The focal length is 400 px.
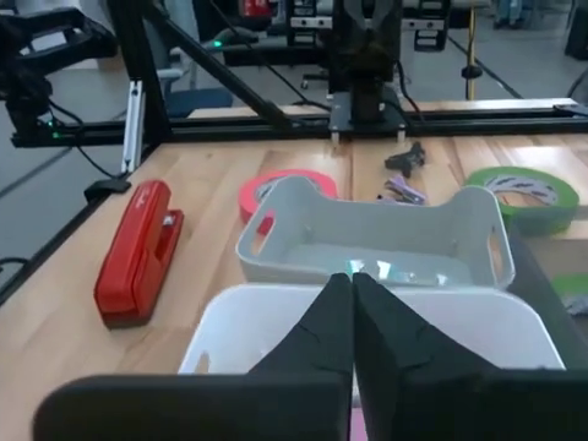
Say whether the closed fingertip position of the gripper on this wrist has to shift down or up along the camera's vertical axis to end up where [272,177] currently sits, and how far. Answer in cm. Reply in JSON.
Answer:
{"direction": "up", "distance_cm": 7.5}

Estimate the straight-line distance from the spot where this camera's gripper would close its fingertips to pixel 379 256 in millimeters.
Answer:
290

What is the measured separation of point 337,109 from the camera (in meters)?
0.707

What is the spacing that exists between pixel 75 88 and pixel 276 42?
3778mm

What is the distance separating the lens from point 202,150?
2.189 ft

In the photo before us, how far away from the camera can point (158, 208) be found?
414mm

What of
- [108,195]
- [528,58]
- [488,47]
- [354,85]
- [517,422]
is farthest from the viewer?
[488,47]

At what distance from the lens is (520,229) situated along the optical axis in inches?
12.15

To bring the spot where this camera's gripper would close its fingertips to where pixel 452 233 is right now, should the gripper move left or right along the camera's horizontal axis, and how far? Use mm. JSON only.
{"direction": "right", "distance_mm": 133}

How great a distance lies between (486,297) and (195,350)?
17.5cm

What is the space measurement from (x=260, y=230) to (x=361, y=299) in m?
0.338

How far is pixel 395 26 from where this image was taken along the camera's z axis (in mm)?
425

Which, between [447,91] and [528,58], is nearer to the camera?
[447,91]

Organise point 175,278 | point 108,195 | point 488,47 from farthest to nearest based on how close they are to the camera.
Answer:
point 488,47 > point 108,195 > point 175,278

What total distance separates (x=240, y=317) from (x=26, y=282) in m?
0.285

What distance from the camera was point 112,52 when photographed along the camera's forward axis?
886 millimetres

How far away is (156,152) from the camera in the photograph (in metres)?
0.673

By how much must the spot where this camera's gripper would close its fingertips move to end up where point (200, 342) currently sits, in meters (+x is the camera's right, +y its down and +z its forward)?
(-0.070, 0.051, 0.122)

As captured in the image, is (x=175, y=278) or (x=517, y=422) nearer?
(x=517, y=422)

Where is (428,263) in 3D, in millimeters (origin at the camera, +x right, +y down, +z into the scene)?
(129, 42, 374)

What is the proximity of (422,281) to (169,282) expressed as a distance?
0.240 metres

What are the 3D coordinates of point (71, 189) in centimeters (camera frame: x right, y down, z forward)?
(-134.6, -18.9, 247.0)

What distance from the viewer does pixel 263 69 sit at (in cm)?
112.2

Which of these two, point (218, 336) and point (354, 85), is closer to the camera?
point (218, 336)

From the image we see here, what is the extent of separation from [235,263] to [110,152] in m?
0.443

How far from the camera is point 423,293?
0.243 m

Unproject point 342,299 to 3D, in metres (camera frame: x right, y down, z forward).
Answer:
(0.011, 0.017, 0.086)
